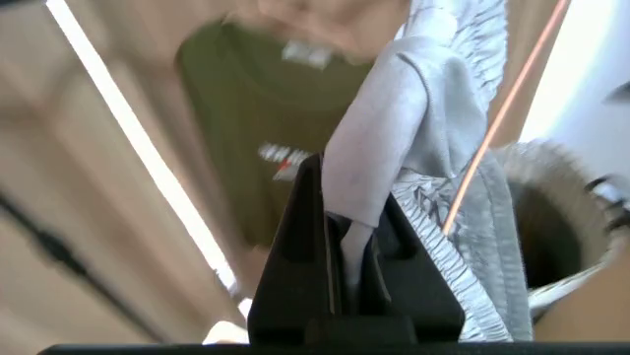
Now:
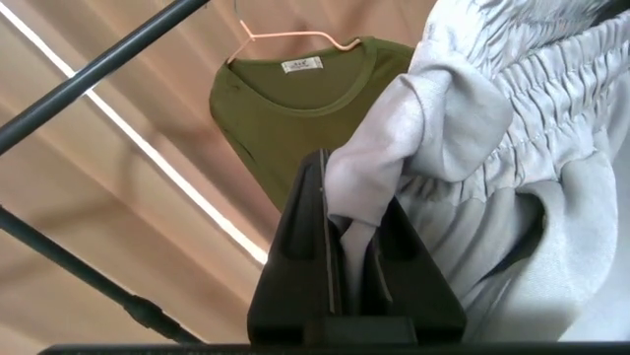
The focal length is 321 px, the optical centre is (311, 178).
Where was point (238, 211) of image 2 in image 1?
[175, 163]
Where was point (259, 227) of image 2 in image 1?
[191, 183]
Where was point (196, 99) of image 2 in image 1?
[167, 36]
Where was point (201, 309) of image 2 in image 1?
[103, 248]
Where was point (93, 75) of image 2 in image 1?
out of view
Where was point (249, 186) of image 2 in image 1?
[193, 141]
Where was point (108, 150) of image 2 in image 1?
[44, 57]
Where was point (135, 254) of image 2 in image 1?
[43, 178]
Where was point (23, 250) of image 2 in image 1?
out of view
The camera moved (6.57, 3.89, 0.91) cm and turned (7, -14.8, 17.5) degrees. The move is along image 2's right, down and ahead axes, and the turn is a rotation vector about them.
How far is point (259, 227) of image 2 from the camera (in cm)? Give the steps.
Same point in image 1: (191, 183)
Lens distortion: small
With the camera's turn undone = (191, 183) rotated by (-7, 14.8, -17.5) degrees = (289, 243)
Shift in x = 289 - 259 = 30 px
Pixels from centre = 289 - 311 = -22 px
Depth = (focal length * move right - pixels from centre * move ahead) / shift = (321 * 6.57 - (-22) * 0.91) / 30 = (2108.97 - (-20.02)) / 30 = 2128.99 / 30 = 71.0 cm
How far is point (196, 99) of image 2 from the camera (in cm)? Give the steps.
Same point in image 1: (167, 36)
Lens distortion: small
With the camera's turn undone = (167, 36) rotated by (-7, 14.8, -17.5) degrees = (235, 122)
Shift in x = 235 - 196 = 39 px
Pixels from centre = 235 - 311 = -76 px
Depth = (focal length * move right - pixels from centre * move ahead) / shift = (321 * 6.57 - (-76) * 0.91) / 39 = (2108.97 - (-69.16)) / 39 = 2178.13 / 39 = 55.8 cm
